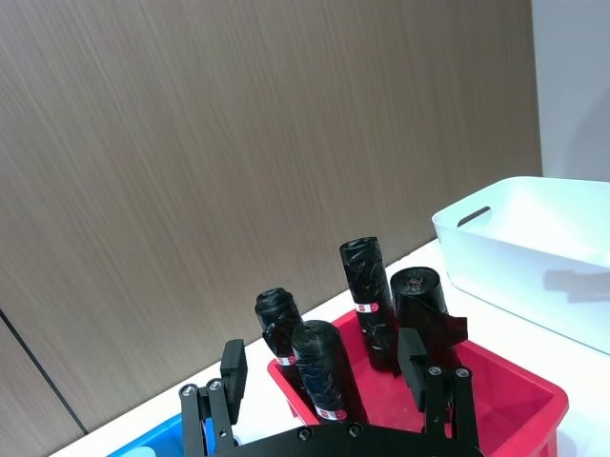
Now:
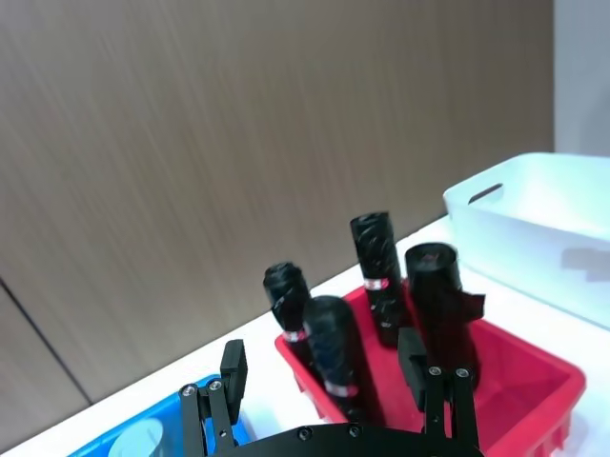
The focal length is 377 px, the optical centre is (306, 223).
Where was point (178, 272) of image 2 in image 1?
[174, 298]
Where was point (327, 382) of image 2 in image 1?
[317, 406]
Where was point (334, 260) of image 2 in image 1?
[327, 283]
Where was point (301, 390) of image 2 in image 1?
[294, 415]
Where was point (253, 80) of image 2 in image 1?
[245, 112]
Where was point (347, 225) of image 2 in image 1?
[337, 250]
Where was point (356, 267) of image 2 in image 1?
[350, 290]
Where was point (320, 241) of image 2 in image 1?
[314, 265]
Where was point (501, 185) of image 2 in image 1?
[489, 208]
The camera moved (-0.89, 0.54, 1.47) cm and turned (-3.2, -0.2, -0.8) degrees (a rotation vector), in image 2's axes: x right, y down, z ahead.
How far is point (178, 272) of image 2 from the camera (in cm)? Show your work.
Match in image 1: (174, 298)
Lens distortion: small
Without the rotation = (174, 298) rotated by (3.2, 0.2, 0.8) degrees = (176, 274)
Disparity in x = 176 − 178 = -2 px, too small to triangulate
Depth ≈ 52.2 cm
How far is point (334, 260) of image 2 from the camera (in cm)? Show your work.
Match in image 1: (327, 283)
Lens distortion: small
Without the rotation = (327, 283) rotated by (3.2, 0.2, 0.8) degrees = (327, 262)
Disparity in x = 327 − 334 = -7 px, too small to triangulate
Depth ≈ 63.6 cm
